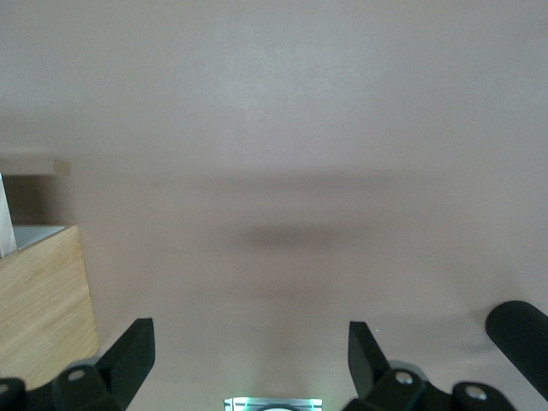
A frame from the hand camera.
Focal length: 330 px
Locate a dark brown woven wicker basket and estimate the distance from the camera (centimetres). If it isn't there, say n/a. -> n/a
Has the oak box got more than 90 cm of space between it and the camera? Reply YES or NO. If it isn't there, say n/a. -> NO
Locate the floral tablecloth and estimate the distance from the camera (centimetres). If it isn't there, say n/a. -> n/a
